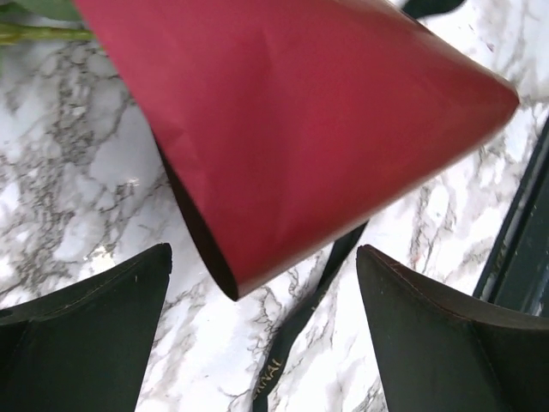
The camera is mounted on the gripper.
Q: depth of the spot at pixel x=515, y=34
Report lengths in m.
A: 0.336 m
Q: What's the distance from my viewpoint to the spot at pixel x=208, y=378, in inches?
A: 10.6 in
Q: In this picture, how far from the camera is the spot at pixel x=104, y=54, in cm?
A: 21.8 cm
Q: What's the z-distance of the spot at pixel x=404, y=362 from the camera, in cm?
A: 9.5 cm
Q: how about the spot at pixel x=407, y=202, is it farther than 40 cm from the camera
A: Nope
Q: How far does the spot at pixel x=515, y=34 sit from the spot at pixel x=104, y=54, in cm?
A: 38.2 cm
